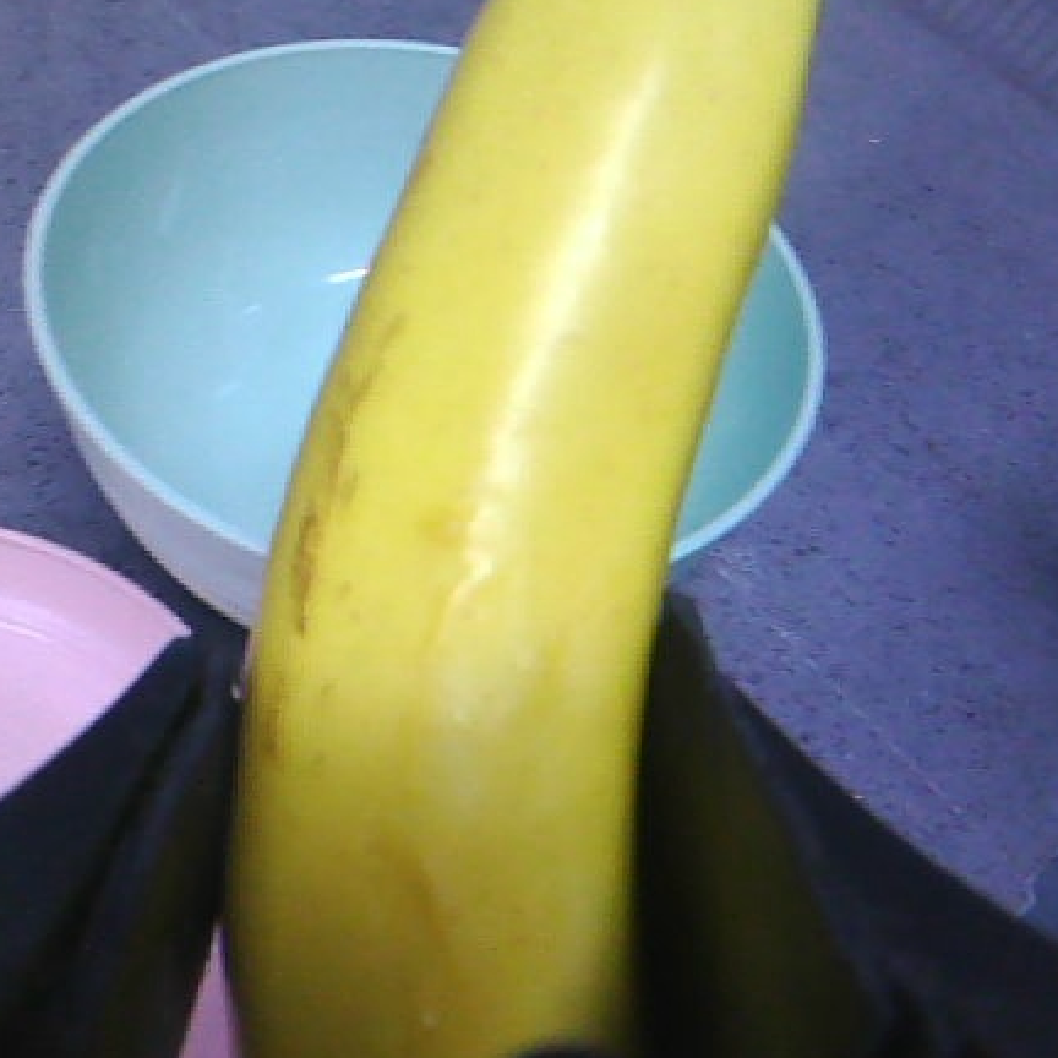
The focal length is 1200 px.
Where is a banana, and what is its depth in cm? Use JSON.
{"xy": [427, 919], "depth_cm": 9.9}
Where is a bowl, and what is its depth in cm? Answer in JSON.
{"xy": [204, 228], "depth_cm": 36.0}
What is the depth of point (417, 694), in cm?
10.0
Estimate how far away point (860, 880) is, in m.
0.084
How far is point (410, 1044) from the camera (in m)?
0.099
